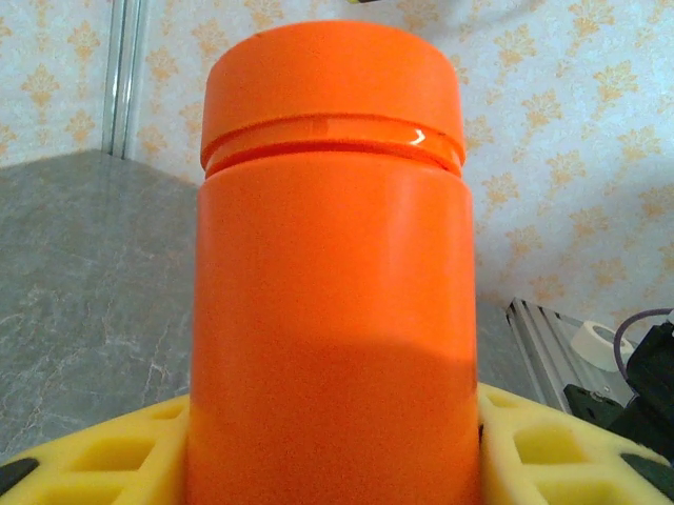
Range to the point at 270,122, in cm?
Approx. 6.1cm.
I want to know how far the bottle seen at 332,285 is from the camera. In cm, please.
Approx. 5.6cm.
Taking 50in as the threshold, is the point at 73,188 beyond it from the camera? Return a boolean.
False
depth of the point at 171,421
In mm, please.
Approx. 72mm.
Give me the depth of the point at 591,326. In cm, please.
Approx. 57.6cm.
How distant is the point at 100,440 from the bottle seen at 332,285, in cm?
Approx. 4.7cm.
